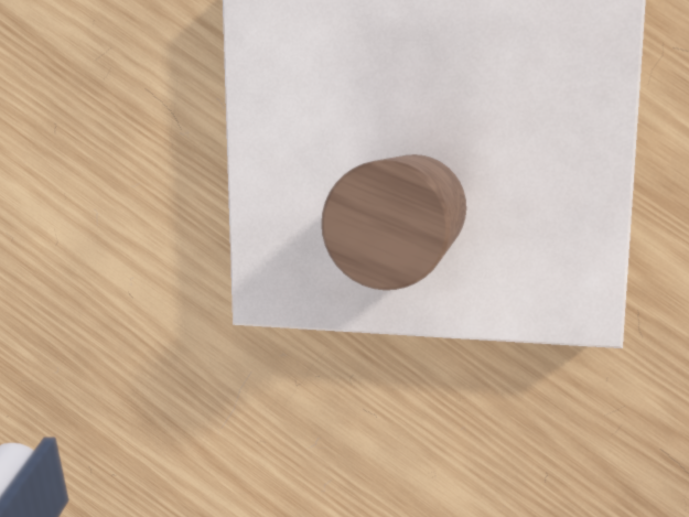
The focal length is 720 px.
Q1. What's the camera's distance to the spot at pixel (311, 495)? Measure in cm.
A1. 25.9cm

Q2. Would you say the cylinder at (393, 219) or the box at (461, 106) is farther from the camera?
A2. the box

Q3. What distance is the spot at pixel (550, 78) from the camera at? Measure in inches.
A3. 7.6in

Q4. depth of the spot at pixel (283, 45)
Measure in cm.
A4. 21.0cm

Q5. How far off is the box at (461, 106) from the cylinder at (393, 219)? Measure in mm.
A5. 53mm

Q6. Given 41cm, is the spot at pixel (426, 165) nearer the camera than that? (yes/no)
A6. yes

